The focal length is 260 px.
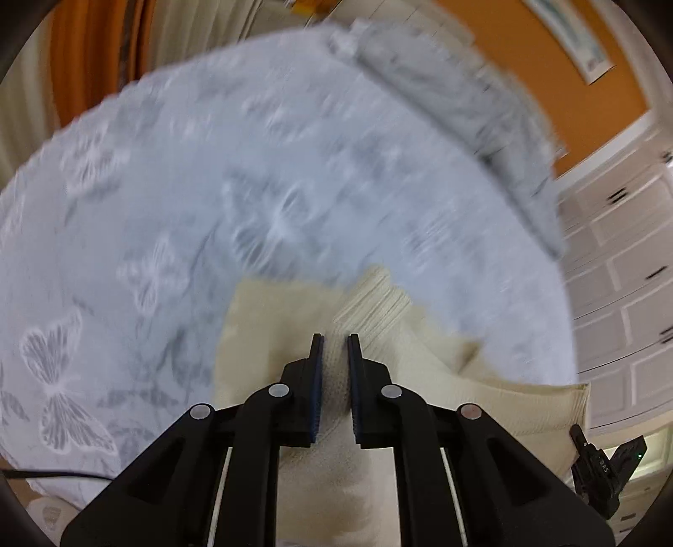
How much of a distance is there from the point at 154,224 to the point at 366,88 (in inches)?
26.70

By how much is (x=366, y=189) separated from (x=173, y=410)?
380 mm

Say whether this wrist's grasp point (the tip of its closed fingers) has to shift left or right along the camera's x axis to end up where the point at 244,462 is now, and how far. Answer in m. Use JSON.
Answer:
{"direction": "left", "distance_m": 0.021}

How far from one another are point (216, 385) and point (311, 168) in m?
0.299

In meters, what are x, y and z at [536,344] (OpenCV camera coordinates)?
(0.545, 0.189, 0.530)

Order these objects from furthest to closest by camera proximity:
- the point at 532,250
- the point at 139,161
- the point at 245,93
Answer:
the point at 532,250 > the point at 245,93 > the point at 139,161

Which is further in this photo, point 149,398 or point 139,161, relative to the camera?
point 139,161

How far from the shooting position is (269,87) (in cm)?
38.7

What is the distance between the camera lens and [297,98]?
1.345ft

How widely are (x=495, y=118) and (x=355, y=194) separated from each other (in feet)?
4.067

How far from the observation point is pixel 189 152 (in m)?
0.256

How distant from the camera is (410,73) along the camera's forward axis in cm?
69.1

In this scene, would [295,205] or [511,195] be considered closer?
[295,205]

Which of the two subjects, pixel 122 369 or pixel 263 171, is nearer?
pixel 122 369

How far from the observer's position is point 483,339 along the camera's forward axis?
401mm

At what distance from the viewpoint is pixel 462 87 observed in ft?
2.931

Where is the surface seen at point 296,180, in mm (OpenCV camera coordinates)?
(-52, -124, 322)

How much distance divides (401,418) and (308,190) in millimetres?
308

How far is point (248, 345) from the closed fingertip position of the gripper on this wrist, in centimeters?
11.1

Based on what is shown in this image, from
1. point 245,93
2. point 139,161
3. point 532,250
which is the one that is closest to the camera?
point 139,161

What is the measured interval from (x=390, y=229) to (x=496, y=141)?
0.807 metres

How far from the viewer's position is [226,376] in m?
0.191

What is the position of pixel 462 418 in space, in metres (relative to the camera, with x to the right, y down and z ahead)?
(0.038, 0.042, 0.062)

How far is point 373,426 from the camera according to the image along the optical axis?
0.217 ft

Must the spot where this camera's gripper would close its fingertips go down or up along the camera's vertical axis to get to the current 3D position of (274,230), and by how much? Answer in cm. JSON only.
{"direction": "up", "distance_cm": 8.4}

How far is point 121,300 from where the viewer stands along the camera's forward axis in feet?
0.556

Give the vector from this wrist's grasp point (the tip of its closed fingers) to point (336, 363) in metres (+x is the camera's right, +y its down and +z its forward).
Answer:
(0.000, 0.013, 0.004)
